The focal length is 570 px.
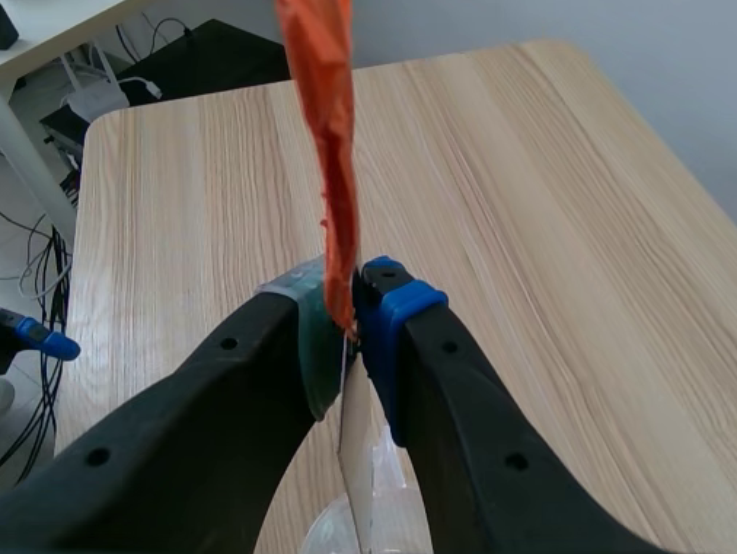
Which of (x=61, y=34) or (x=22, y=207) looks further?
(x=22, y=207)

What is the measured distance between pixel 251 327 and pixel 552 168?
53.7 centimetres

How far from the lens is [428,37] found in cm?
119.1

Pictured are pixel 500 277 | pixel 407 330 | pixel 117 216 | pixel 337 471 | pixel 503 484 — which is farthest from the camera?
pixel 117 216

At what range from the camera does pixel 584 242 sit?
513 millimetres

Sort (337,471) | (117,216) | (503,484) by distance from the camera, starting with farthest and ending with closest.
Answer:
(117,216) → (337,471) → (503,484)

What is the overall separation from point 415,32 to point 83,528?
4.220 feet

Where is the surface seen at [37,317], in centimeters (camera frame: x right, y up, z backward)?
(-73.5, -8.8, -131.6)

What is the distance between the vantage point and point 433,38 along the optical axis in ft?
3.876

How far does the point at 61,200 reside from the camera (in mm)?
899

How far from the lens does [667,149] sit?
581mm

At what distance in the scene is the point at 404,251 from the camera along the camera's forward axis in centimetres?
52.2

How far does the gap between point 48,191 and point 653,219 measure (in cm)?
82.9

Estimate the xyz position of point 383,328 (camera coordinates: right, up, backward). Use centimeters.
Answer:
(0.3, -0.9, -10.2)

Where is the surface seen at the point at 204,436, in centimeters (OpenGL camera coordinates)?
(-2.2, -2.1, -7.8)

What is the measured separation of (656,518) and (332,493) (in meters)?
0.218

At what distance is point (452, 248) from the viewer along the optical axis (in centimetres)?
52.0

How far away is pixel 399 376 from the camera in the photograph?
0.340 ft

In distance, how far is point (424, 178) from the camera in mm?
578

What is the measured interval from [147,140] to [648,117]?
2.475 ft

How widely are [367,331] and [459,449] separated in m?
0.046

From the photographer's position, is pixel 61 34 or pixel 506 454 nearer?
pixel 506 454

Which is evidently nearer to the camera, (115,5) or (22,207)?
(115,5)
